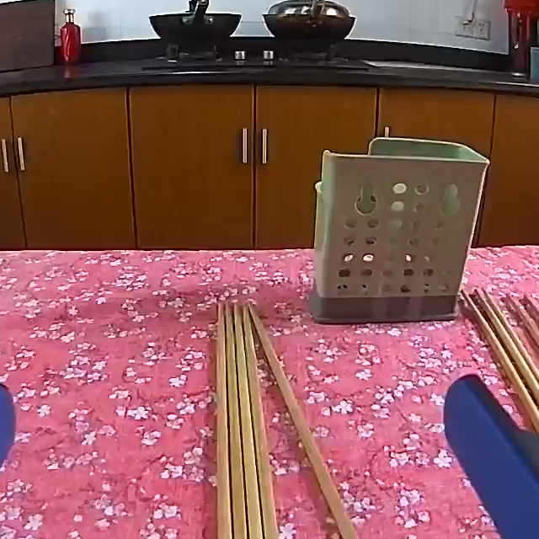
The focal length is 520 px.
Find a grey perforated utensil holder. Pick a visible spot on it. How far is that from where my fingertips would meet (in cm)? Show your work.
Where the fingertips would meet: pixel (231, 376), depth ≈ 13.1 cm
Grey perforated utensil holder: pixel (397, 210), depth ≈ 37.9 cm
Ahead = object depth − fingertip depth = 37.9 − 13.1 = 24.8 cm
Right of the fingertips ≈ 12.5 cm
Down from the fingertips ≈ -5.8 cm
Total distance = √(ahead² + right² + down²) = √(24.8² + 12.5² + (-5.8)²) = 28.4 cm
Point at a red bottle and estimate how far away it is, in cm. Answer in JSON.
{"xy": [69, 39], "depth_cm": 183.7}
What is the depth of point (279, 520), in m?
0.233
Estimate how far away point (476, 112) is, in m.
1.500
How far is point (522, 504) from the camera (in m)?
0.071
